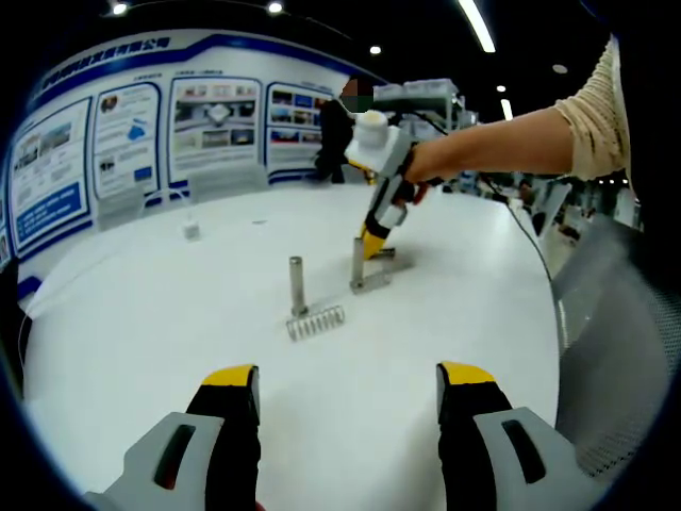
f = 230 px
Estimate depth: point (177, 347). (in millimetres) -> 153
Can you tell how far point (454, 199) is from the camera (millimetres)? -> 1091
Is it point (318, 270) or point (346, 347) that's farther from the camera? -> point (318, 270)
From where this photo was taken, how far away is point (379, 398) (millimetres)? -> 133
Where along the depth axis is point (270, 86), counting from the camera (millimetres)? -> 1783
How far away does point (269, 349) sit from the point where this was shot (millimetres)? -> 171
